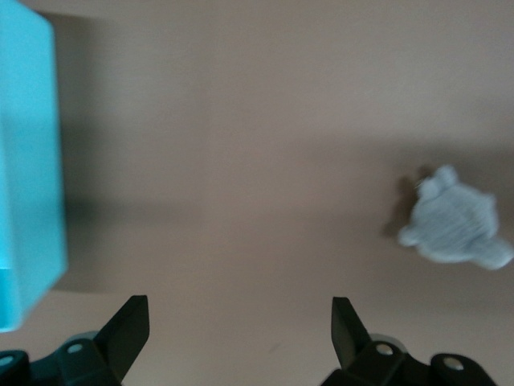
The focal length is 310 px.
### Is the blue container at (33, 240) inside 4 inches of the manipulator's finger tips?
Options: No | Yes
No

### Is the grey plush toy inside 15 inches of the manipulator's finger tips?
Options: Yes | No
Yes

